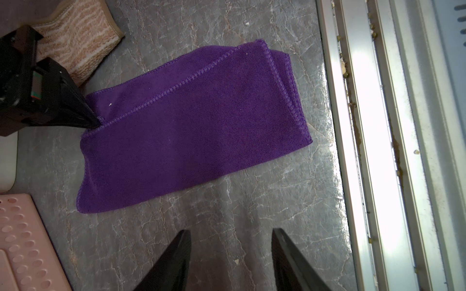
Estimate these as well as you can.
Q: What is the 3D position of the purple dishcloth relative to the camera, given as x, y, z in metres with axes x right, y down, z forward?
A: (-0.030, -0.030, 0.197)
